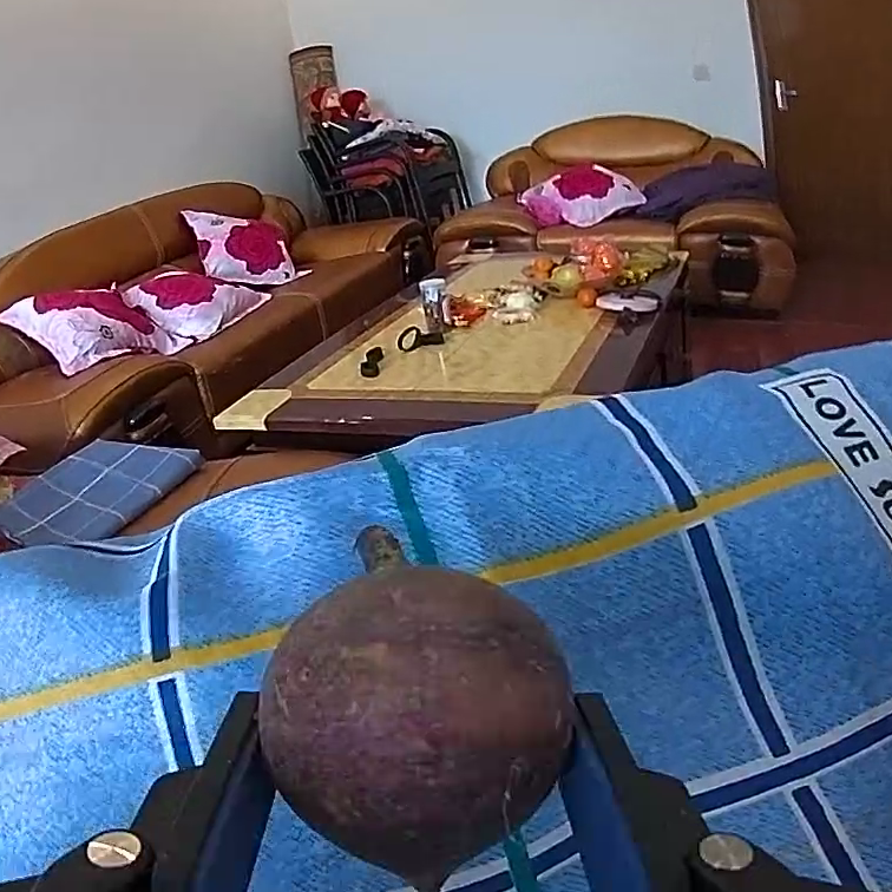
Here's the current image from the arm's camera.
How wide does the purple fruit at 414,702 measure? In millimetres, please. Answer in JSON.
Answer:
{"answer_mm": 43}
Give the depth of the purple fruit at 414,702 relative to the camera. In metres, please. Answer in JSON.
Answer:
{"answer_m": 0.091}
